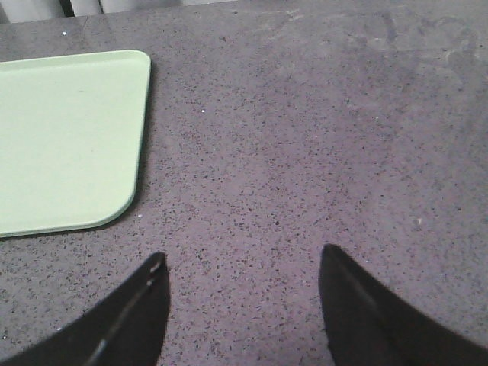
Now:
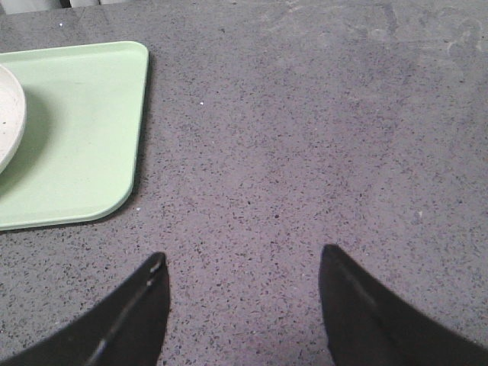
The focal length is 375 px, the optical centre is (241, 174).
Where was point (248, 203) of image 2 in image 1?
[249, 210]
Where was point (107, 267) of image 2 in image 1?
[108, 273]
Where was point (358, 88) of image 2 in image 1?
[358, 96]
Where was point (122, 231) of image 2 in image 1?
[124, 238]
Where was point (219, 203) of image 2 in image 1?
[220, 210]
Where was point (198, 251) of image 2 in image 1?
[199, 257]
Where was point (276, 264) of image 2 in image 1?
[277, 270]
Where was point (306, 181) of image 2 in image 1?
[306, 188]
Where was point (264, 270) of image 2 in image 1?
[264, 276]
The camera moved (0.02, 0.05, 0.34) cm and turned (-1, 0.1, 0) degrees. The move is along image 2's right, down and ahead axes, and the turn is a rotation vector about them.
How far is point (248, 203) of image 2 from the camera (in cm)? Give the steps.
Match in image 1: (249, 210)
Lens distortion: small
With the camera's turn undone = (249, 210) rotated by (1, -0.1, 0) degrees = (248, 203)
Parallax in x = 248 - 248 = 0 px, too small to triangulate
Depth ~ 31.8 cm
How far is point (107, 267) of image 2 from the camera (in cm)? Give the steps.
Match in image 1: (108, 273)
Lens distortion: small
With the camera's turn undone = (108, 273) rotated by (1, -0.1, 0) degrees = (108, 266)
Parallax in x = 108 - 107 = 1 px, too small to triangulate
Depth ~ 28.7 cm
